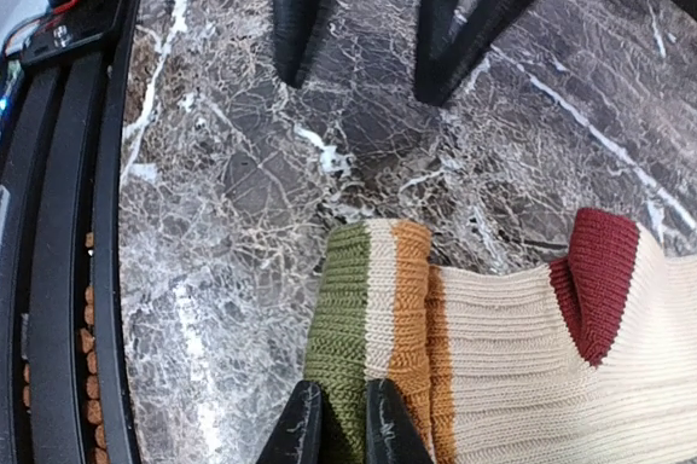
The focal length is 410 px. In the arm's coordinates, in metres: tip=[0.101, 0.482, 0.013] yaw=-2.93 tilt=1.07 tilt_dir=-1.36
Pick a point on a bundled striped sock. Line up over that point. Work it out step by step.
Bundled striped sock: at (592, 363)
Going straight down, the gripper lands at: (345, 404)
Error right in the picture ≈ 0.077 m
Error up in the picture ≈ 0.005 m
Picture right, in the arm's axes = (cos(yaw), sin(yaw)) = (cos(-2.93), sin(-2.93)) = (-0.978, -0.210)
Picture up, in the arm's axes = (-sin(yaw), cos(yaw)) = (0.210, -0.978)
Move = error right × picture right + error up × picture up = 0.077 × (-0.978, -0.210) + 0.005 × (0.210, -0.978) = (-0.074, -0.021) m
Target = tip + move = (0.101, 0.482) + (-0.074, -0.021) = (0.027, 0.461) m
Length of the move = √((-0.074)² + (-0.021)²) = 0.077 m
Lined up before moving (within 0.02 m)? 0.077 ≥ 0.02, so no
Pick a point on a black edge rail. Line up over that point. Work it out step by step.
Black edge rail: at (61, 260)
Going straight down, the gripper lands at: (345, 404)
Error right in the picture ≈ -0.106 m
Error up in the picture ≈ 0.041 m
Picture right, in the arm's axes = (cos(yaw), sin(yaw)) = (cos(-2.93), sin(-2.93)) = (-0.978, -0.210)
Picture up, in the arm's axes = (-sin(yaw), cos(yaw)) = (0.210, -0.978)
Move = error right × picture right + error up × picture up = -0.106 × (-0.978, -0.210) + 0.041 × (0.210, -0.978) = (0.112, -0.018) m
Target = tip + move = (0.101, 0.482) + (0.112, -0.018) = (0.213, 0.464) m
Length of the move = √(0.112² + (-0.018)²) = 0.113 m
Lined up before moving (within 0.02 m)? 0.113 ≥ 0.02, so no
